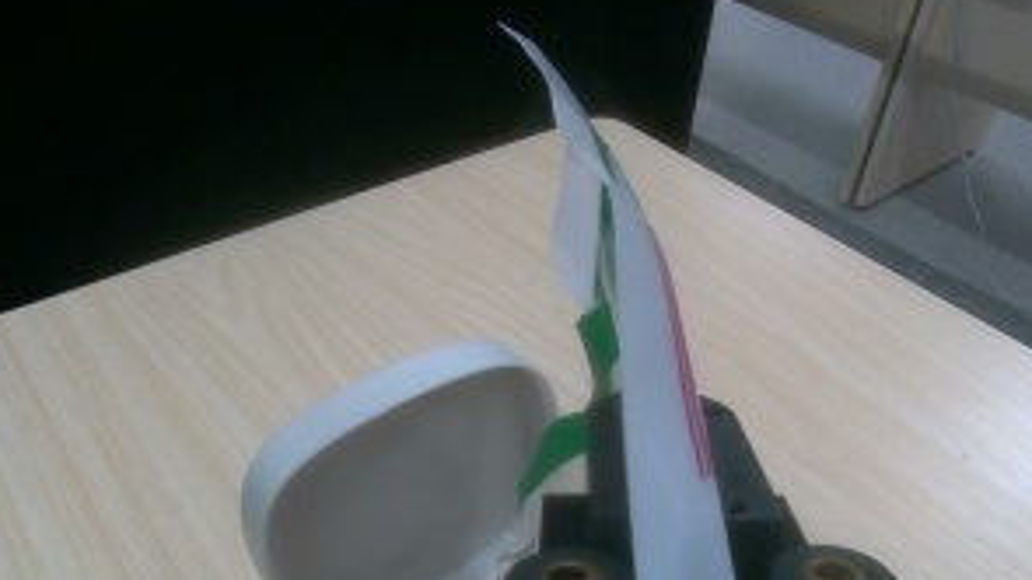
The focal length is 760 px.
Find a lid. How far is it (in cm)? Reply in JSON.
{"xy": [379, 480], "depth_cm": 15.7}
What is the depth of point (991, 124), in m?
2.009
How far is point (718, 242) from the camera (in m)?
0.521
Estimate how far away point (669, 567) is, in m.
0.076
